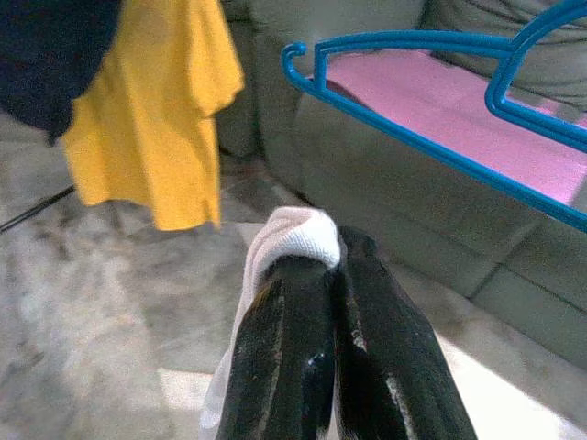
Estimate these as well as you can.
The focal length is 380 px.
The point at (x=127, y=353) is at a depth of 77 cm.
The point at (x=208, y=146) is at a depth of 73 cm.
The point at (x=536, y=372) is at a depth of 82 cm.
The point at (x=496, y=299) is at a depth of 81 cm.
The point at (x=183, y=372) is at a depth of 75 cm.
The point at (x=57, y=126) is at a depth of 67 cm.
